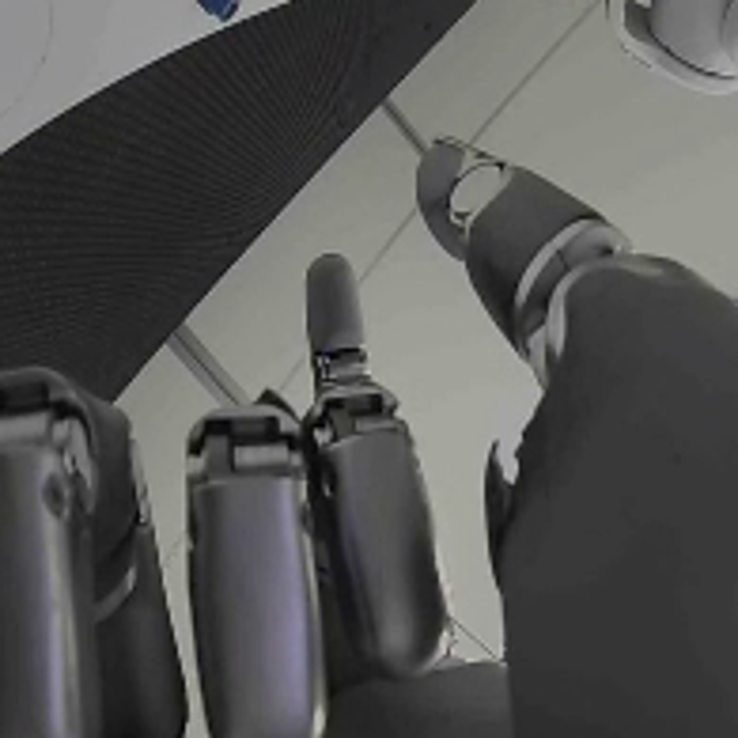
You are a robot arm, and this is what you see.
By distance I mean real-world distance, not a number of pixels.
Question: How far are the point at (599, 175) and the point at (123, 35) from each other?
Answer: 134.6 centimeters.

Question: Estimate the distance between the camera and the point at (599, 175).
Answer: 130.0 centimeters.

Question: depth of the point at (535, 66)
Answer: 123.6 centimeters.

